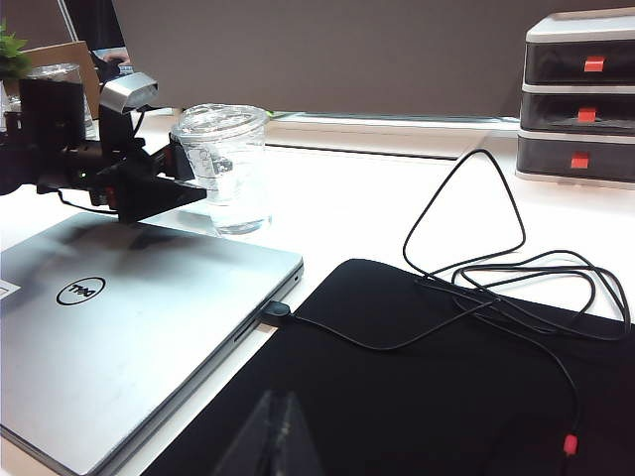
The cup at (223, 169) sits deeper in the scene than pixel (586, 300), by 10.3cm.
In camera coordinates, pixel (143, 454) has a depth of 26.1cm.
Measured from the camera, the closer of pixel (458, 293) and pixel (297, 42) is pixel (458, 293).
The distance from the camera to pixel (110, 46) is 134.5cm.
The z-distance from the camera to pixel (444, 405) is 26.4cm.
